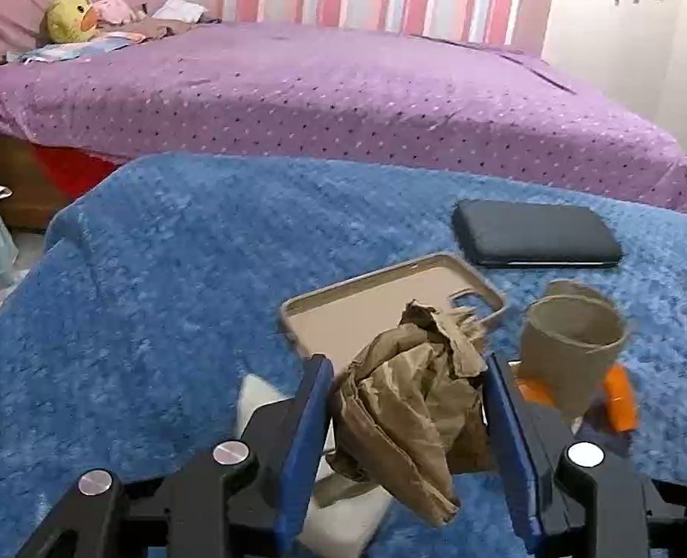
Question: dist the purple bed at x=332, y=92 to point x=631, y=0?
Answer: about 196.8 centimetres

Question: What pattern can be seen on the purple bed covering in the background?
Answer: The purple bed covering has a pattern of small dots or spots.

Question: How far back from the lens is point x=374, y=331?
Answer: about 27.9 centimetres

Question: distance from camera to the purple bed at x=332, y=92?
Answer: about 94.5 centimetres

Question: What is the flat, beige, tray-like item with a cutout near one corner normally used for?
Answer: It appears to be a phone case, which is normally used to protect a mobile phone.

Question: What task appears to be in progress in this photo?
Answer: Gripping a crumpled piece of brown paper

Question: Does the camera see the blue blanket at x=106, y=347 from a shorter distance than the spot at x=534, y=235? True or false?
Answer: true

